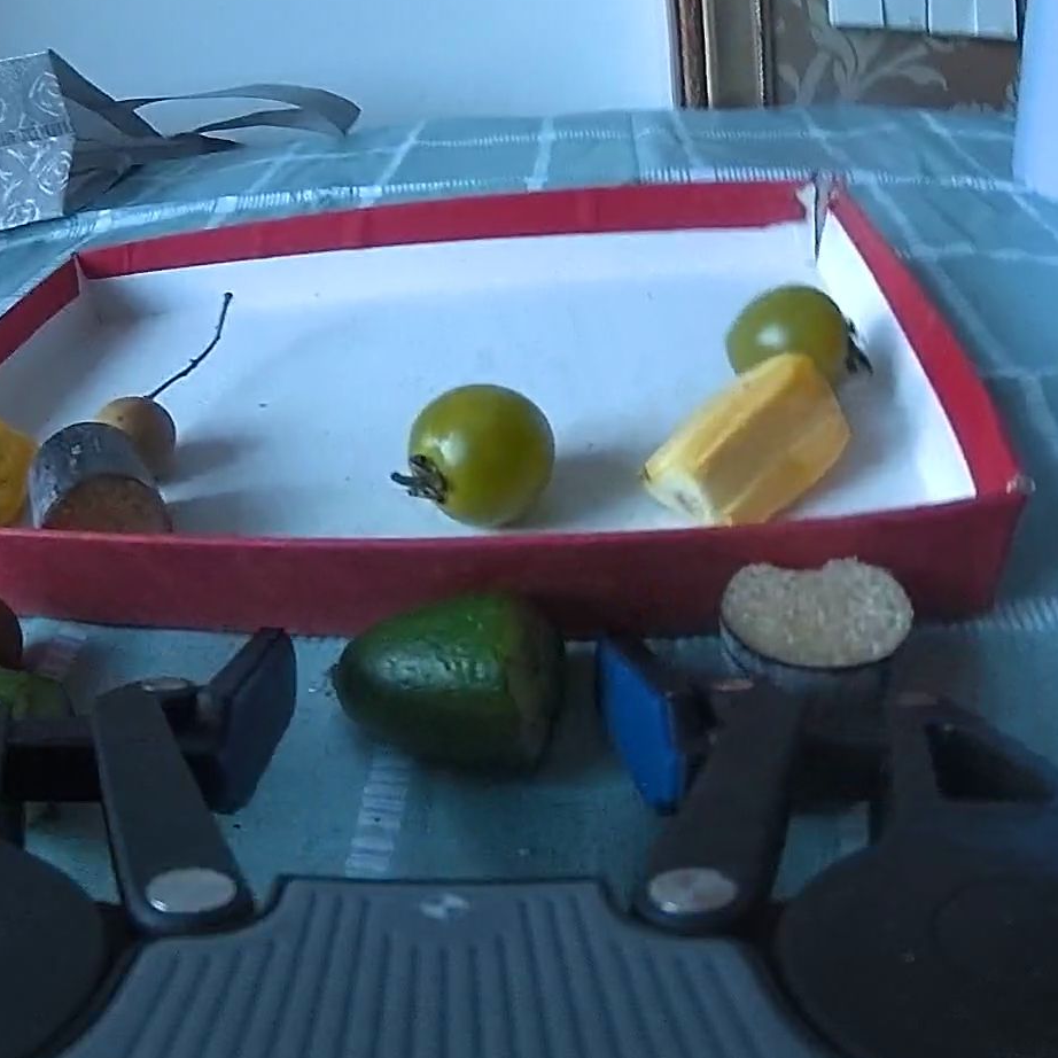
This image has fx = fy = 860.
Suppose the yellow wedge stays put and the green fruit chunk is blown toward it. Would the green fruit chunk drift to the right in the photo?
Yes.
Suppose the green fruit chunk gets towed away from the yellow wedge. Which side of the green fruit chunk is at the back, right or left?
Right.
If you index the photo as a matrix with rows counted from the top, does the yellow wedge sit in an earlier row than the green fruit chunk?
Yes.
